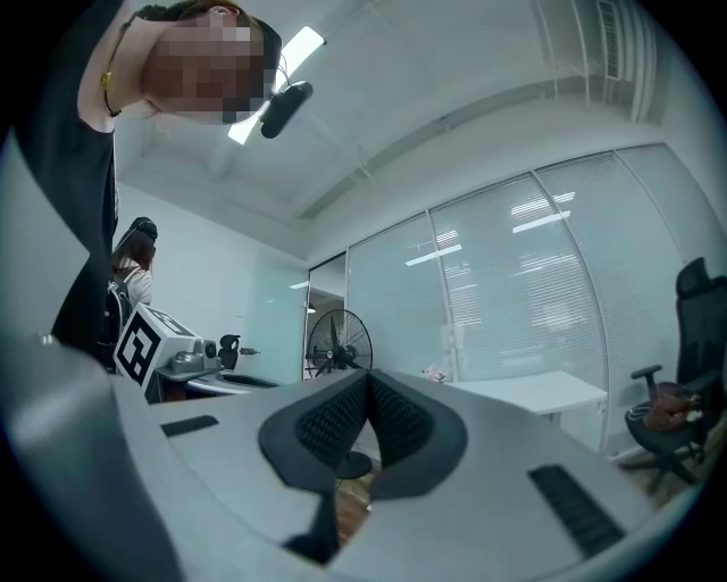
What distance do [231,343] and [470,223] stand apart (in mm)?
2467

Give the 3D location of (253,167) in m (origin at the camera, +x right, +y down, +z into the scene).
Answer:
(-1.696, -1.799, 1.973)

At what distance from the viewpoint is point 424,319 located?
53.68 inches

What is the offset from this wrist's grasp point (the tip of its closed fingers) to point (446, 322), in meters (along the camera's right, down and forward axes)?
(0.621, 0.211, 1.138)

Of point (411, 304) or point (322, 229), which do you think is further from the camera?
point (322, 229)

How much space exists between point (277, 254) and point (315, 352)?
5.327 feet

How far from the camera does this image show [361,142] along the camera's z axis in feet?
5.829

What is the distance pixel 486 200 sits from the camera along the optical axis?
1234 millimetres

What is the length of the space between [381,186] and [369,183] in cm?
28.0

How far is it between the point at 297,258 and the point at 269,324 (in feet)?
3.603

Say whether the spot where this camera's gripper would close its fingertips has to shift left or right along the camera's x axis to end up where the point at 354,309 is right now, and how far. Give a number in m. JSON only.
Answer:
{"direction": "left", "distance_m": 0.130}

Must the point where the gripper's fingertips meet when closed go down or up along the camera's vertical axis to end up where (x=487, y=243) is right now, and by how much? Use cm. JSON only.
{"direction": "up", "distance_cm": 40.3}

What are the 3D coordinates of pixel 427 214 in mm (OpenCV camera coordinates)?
(596, -731, 1573)

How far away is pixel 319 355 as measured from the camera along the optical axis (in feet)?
4.801

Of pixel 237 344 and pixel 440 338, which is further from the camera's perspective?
pixel 237 344

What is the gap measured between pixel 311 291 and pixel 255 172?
2.075 m

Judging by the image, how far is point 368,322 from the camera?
1.705 meters

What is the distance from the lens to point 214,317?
155.1 centimetres

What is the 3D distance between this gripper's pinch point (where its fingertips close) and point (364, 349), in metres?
1.651

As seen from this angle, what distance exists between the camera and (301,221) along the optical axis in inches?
112.43

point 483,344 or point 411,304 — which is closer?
point 483,344

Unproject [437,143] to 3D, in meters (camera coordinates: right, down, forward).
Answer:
(0.875, -1.794, 1.672)

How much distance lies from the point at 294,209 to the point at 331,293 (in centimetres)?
163.3

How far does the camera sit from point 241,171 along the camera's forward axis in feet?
6.460

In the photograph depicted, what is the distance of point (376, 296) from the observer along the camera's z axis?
1723 millimetres

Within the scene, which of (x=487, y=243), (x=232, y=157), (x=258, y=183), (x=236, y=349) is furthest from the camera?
(x=258, y=183)

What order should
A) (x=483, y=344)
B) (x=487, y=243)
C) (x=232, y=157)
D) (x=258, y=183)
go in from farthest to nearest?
(x=258, y=183) > (x=232, y=157) > (x=487, y=243) > (x=483, y=344)
